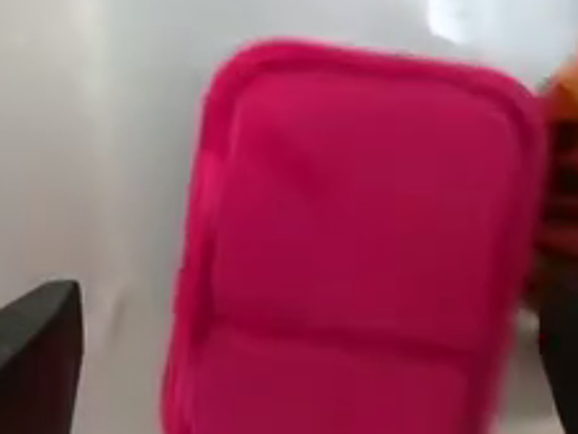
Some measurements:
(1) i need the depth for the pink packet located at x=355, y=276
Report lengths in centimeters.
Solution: 11.5 cm
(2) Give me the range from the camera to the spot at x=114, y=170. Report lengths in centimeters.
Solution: 19.8 cm
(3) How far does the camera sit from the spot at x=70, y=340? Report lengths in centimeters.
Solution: 10.0 cm
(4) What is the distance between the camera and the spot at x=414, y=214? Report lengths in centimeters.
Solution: 11.4 cm
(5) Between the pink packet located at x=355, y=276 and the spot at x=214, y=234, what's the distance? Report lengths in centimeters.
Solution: 2.0 cm
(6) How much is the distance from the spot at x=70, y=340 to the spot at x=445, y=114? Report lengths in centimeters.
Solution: 5.7 cm
